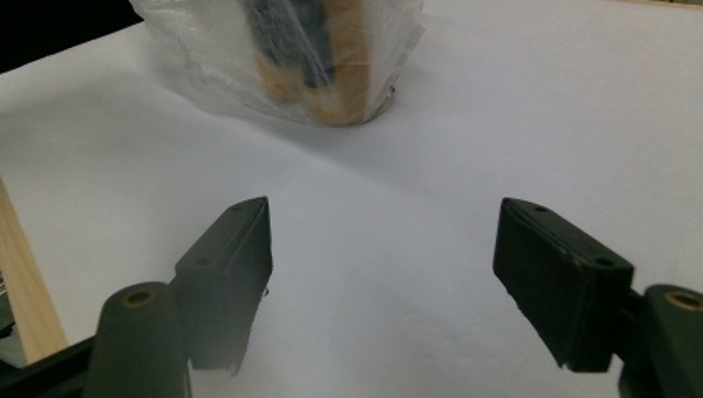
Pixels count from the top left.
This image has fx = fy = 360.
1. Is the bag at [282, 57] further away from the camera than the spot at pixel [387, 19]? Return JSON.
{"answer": true}
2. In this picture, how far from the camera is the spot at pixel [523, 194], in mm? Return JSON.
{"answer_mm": 199}
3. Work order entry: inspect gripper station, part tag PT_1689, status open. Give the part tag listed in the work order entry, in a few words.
PT_1689
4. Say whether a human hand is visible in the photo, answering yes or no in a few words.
No, none visible.
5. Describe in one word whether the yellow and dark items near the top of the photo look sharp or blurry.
Blurry
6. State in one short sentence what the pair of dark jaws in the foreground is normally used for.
They are used for gripping and holding objects.
